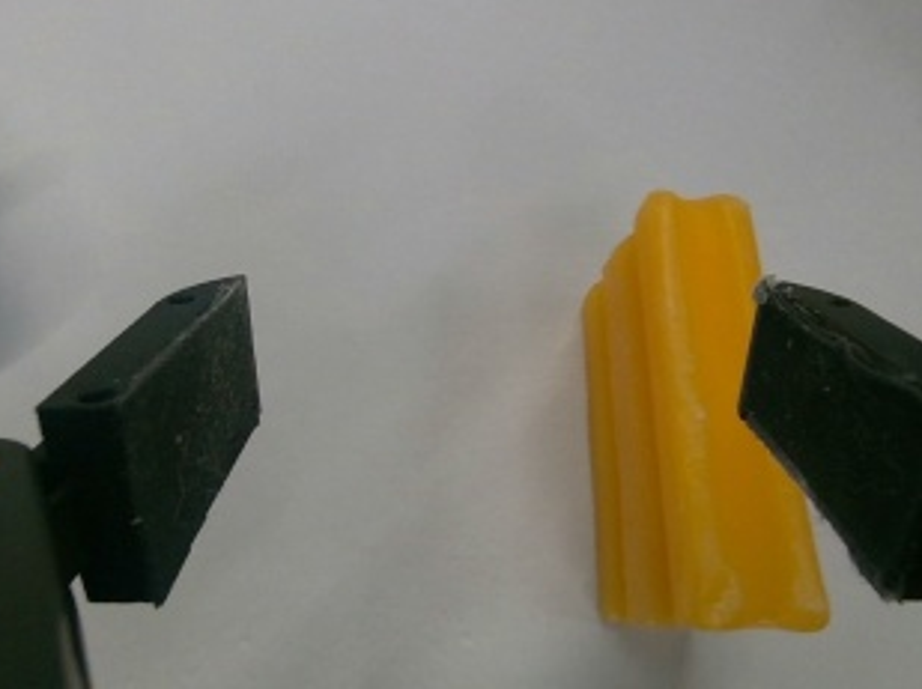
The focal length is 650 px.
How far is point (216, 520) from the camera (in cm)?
19.5
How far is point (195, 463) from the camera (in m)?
0.086
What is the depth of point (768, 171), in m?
0.261
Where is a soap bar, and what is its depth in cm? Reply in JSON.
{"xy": [708, 562], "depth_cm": 13.6}
